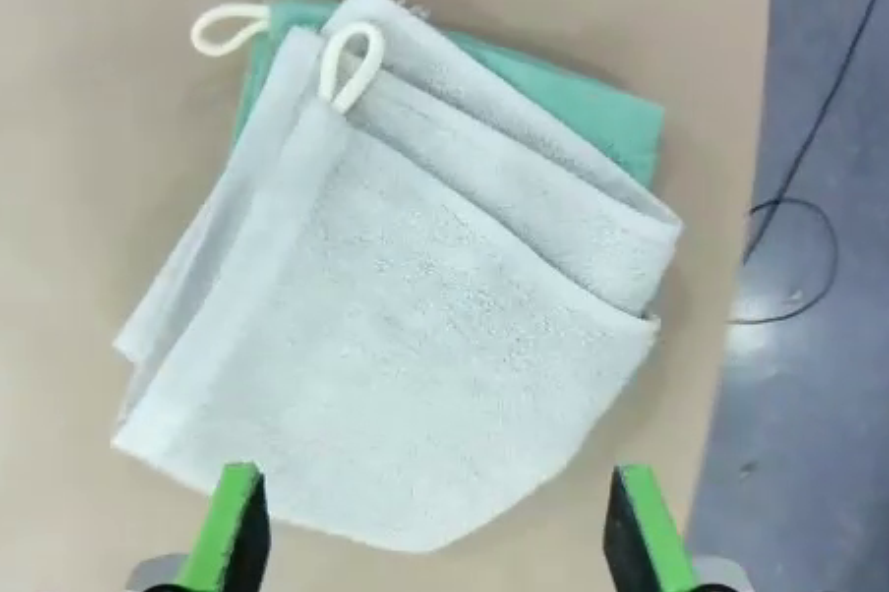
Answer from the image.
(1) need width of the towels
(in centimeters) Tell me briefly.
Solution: The span of the towels from edge to edge is 17.4 centimeters.
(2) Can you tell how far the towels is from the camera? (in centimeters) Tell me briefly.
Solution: From the viewpoint of this photo, the towels is 26.3 centimeters away.
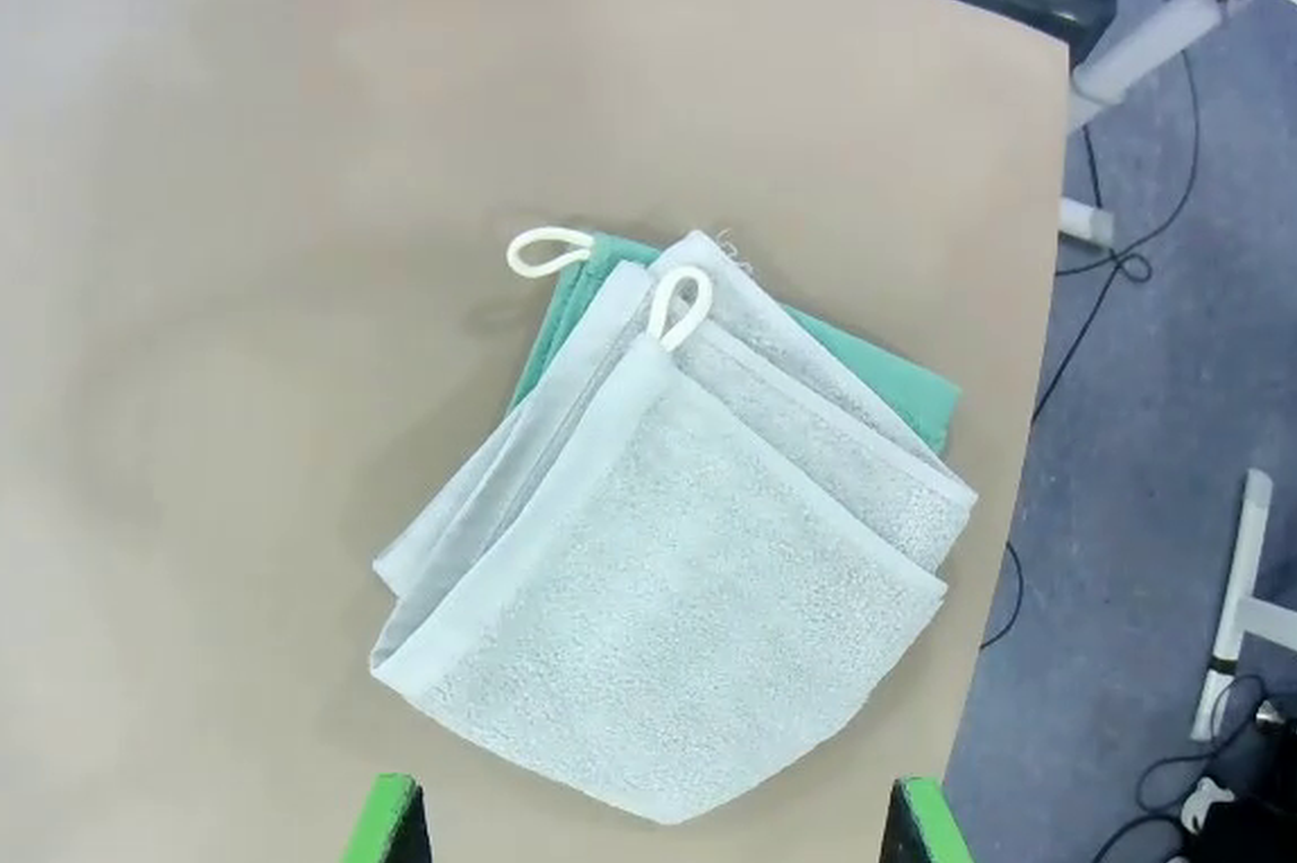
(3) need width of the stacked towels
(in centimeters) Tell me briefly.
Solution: The span of the stacked towels from edge to edge is 18.2 centimeters.
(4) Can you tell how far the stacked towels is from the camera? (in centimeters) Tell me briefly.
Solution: From the viewpoint of this photo, the stacked towels is 30.3 centimeters away.
